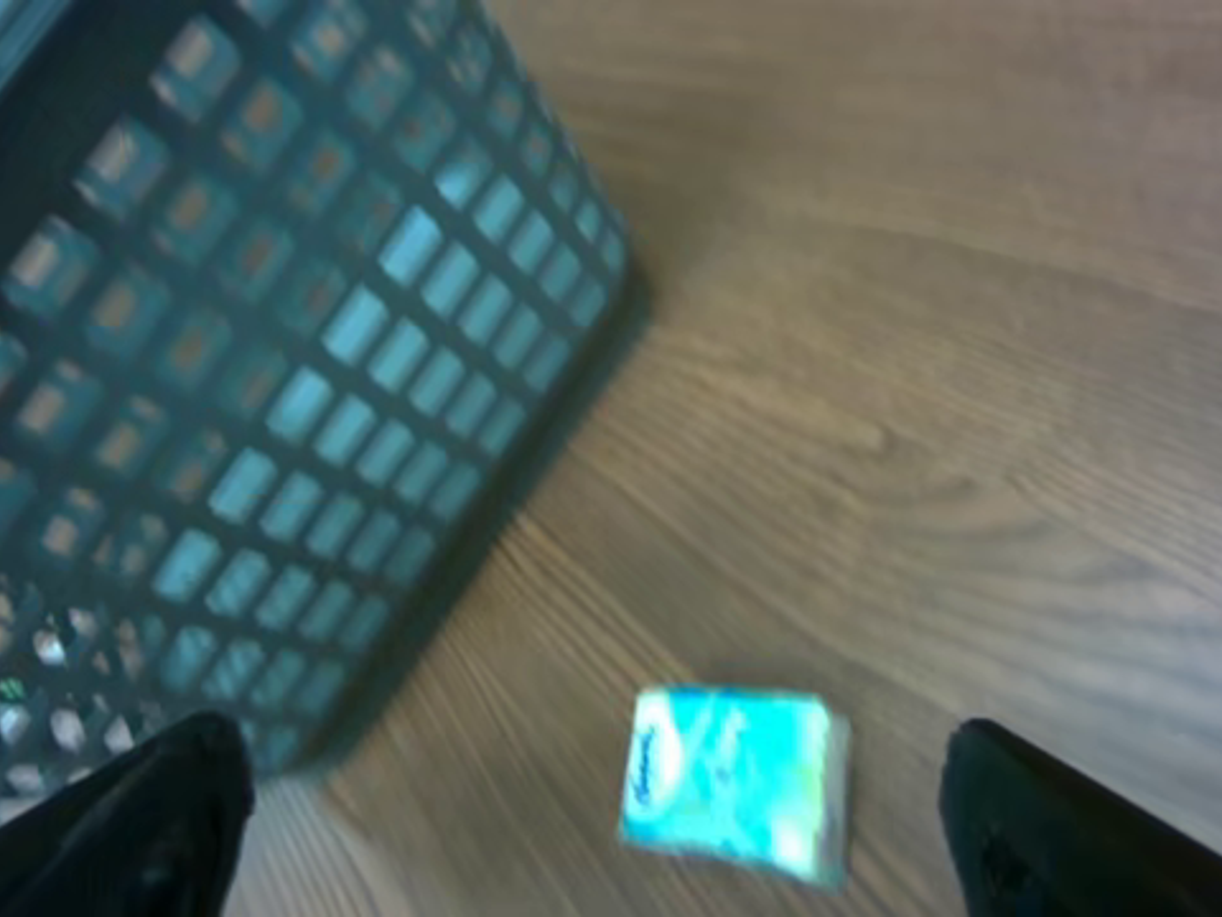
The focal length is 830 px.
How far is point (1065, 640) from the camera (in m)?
0.260
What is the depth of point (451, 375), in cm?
34.8
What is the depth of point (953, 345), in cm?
32.7
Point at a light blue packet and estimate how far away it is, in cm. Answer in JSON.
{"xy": [737, 767], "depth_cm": 27.3}
